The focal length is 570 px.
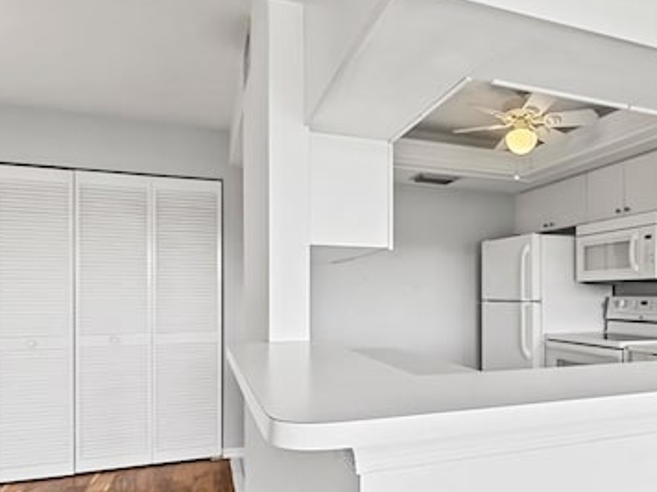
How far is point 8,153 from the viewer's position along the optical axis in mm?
4224

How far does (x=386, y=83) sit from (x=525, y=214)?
121 inches

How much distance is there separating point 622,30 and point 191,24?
2.08 metres

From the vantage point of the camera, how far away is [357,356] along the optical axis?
1.64 meters

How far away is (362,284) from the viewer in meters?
4.36

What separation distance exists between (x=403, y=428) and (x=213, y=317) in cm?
376

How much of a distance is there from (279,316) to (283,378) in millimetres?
955

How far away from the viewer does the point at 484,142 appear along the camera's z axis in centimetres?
394

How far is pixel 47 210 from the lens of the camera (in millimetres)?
4236

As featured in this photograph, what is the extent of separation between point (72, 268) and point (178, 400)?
3.78 ft

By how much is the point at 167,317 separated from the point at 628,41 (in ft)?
12.0

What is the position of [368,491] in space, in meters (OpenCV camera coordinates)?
(0.06, 0.36, 0.80)

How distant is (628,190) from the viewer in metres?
3.24

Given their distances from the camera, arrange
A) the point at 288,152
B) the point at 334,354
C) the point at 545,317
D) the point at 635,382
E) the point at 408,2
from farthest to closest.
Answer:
1. the point at 545,317
2. the point at 288,152
3. the point at 334,354
4. the point at 408,2
5. the point at 635,382

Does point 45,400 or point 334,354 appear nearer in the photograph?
point 334,354

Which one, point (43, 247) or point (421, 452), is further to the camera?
point (43, 247)

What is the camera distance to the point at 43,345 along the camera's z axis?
4148 mm

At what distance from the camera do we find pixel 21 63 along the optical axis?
3.46 m

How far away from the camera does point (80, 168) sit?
431cm

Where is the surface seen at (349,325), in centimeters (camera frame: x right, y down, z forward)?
(18, 61, 432)

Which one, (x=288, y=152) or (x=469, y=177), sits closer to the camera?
(x=288, y=152)

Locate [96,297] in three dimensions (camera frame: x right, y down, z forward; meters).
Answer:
(-1.55, 0.38, 4.24)

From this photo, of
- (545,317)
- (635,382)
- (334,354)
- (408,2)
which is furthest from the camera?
(545,317)
